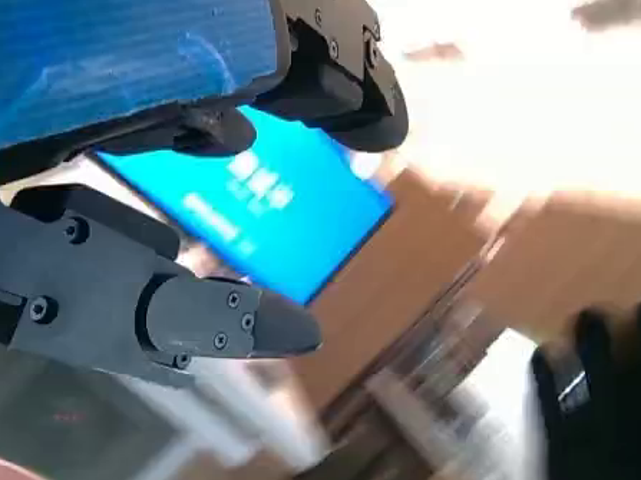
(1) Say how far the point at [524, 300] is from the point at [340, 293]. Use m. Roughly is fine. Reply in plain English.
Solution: Around 1.1 m, point to point.
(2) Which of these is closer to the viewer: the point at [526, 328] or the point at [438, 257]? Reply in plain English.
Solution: The point at [526, 328], I think.
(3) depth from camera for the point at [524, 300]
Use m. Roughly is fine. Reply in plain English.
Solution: Depth: 2.9 m.
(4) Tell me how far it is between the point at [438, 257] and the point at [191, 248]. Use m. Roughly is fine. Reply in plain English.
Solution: Close to 2.6 m.
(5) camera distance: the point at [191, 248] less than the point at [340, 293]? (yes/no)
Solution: yes
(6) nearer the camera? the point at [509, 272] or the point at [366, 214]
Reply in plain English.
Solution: Pretty sure it's the point at [366, 214].
